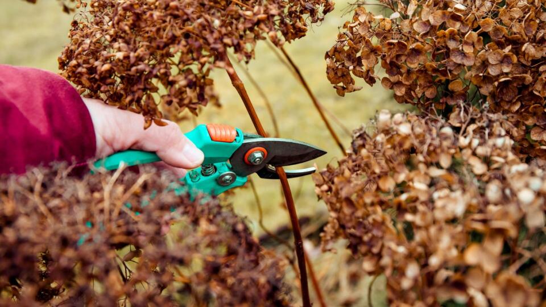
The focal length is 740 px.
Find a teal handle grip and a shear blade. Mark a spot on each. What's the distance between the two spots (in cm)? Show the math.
Teal handle grip: at (195, 175), depth ≈ 62.8 cm
Shear blade: at (273, 155), depth ≈ 63.7 cm
Gap across the image ≈ 6.9 cm
Depth gap = 63.7 − 62.8 = 0.9 cm
Total distance = √(gap across the image² + depth gap²) = √(6.9² + 0.9²) = 7.0 cm
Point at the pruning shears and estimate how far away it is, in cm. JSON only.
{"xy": [229, 158], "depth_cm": 62.8}
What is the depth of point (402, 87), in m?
0.616
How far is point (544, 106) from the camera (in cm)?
61.2
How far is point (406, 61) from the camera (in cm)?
60.2
